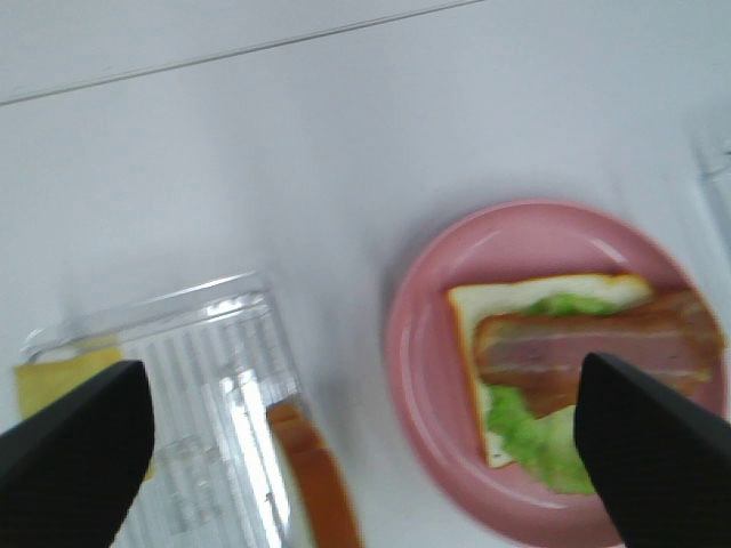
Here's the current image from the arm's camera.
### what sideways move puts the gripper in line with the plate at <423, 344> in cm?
right 4 cm

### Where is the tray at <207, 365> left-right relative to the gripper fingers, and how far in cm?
left 9 cm

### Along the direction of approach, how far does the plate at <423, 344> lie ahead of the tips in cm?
~21 cm

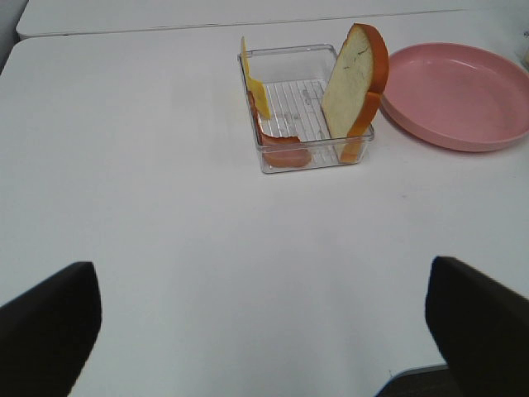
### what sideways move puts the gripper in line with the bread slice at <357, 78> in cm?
right 11 cm

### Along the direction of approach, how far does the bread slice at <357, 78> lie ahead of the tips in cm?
~35 cm

